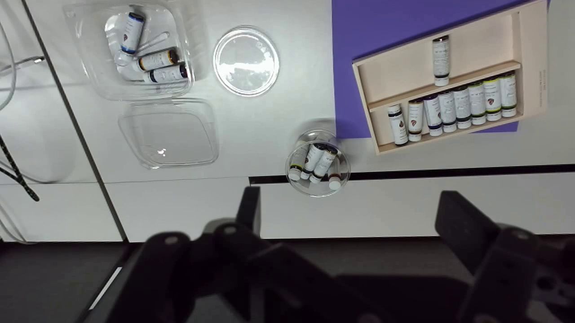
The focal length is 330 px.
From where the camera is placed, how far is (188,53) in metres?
0.588

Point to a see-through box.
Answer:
(90, 49)

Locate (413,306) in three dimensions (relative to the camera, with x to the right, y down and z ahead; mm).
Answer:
(32, 37, 84)

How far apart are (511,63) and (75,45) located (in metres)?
0.752

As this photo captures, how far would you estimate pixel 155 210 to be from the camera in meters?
0.778

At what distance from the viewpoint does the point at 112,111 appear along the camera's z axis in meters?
0.657

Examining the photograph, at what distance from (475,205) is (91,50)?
32.01 inches

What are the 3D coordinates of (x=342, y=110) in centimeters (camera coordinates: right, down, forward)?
(9.9, -10.0, 61.2)

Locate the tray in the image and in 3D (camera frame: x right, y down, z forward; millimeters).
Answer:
[485,47], at (320, -190, 536)

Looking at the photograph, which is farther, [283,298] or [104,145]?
[104,145]

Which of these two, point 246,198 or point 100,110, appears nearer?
point 246,198

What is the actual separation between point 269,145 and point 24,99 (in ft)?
1.634

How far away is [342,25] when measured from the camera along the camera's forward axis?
542 mm

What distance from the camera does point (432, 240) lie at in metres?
0.747

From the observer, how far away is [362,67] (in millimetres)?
566

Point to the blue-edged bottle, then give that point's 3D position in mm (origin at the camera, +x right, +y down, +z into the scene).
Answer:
(133, 32), at (-266, -224, 564)

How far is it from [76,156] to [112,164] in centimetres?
7.9

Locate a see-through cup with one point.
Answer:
(320, 190)

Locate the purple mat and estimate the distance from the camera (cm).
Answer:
(377,27), 53.9 cm

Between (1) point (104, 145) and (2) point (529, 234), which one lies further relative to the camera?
(1) point (104, 145)

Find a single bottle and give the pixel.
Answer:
(441, 60)

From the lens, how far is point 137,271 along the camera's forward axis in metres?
0.093

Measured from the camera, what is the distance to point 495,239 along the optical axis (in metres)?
0.114
